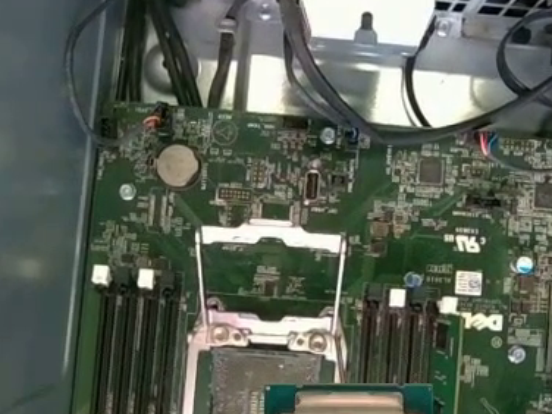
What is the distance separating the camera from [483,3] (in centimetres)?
28.2

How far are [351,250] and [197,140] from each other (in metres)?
0.092

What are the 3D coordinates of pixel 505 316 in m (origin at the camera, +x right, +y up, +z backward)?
(0.112, -0.053, -0.275)

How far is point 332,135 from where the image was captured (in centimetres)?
28.4

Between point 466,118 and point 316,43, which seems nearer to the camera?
point 316,43

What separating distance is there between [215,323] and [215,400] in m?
0.037

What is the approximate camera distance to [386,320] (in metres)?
0.272

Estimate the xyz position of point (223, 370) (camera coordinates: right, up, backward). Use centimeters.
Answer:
(-2.4, -7.7, -27.5)

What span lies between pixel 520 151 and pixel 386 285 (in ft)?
0.314

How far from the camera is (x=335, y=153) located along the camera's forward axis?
0.286 meters

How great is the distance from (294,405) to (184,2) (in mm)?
232

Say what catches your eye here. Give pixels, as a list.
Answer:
- cover (272, 237)

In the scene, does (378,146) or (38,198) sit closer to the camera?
(38,198)

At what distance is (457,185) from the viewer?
0.926ft

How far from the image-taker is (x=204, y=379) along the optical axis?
0.276 m

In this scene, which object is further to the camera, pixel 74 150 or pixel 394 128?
pixel 394 128

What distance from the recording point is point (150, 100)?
308mm

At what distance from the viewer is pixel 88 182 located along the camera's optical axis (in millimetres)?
285
